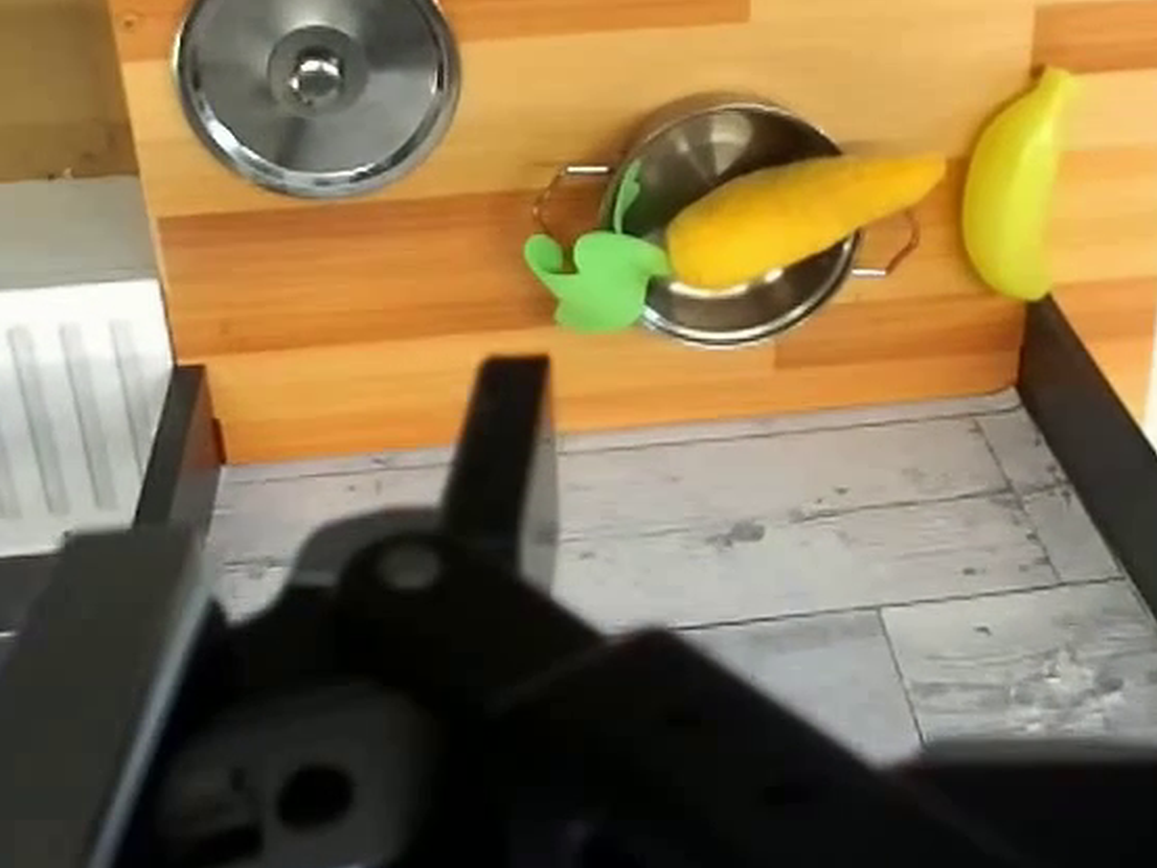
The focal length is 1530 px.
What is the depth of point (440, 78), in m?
0.55
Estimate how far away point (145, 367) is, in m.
0.61
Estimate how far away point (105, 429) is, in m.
0.62
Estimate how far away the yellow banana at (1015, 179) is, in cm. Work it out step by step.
Real size: about 7.9 cm
Edges: (1001, 290), (1026, 93)
Size in the image = sqrt((1026 - 1001)^2 + (290 - 93)^2) = 199 px
Depth = focal length * real size / size in the image = 1530 * 7.9 / 199 = 60.7 cm
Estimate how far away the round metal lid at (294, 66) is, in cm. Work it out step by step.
Real size: about 9.8 cm
Edges: (174, 66), (459, 66)
Size in the image = 459 - 174 = 285 px
Depth = focal length * real size / size in the image = 1530 * 9.8 / 285 = 52.6 cm
